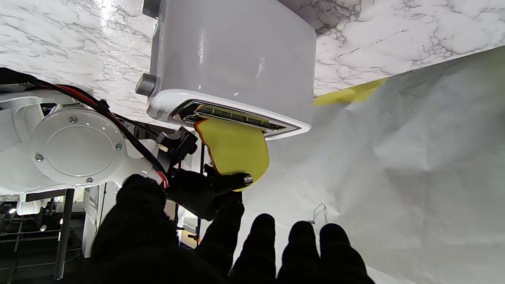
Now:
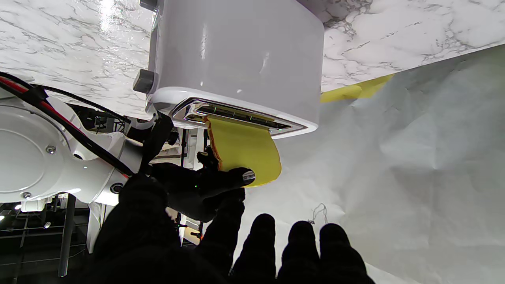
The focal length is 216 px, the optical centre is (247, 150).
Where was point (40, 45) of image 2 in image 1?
[42, 49]
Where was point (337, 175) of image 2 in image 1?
[332, 177]
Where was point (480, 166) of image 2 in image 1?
[469, 167]
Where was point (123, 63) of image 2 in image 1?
[123, 66]
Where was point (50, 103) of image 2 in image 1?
moved
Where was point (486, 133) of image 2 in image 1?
[475, 135]
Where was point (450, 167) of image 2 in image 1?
[441, 169]
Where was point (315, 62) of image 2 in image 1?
[308, 67]
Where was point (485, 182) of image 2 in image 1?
[474, 182]
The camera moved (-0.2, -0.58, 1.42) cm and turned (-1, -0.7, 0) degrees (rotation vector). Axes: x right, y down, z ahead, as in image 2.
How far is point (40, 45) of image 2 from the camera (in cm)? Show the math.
Match in image 1: (42, 49)
Lens distortion: too large to triangulate
Depth ≈ 42.5 cm
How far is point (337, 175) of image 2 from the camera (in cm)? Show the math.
Match in image 1: (332, 177)
Lens distortion: small
With the camera's turn undone = (332, 177) rotated by (1, 0.7, 0) degrees = (335, 173)
Disparity in x = 335 - 337 = -2 px, too small to triangulate
Depth ≈ 81.2 cm
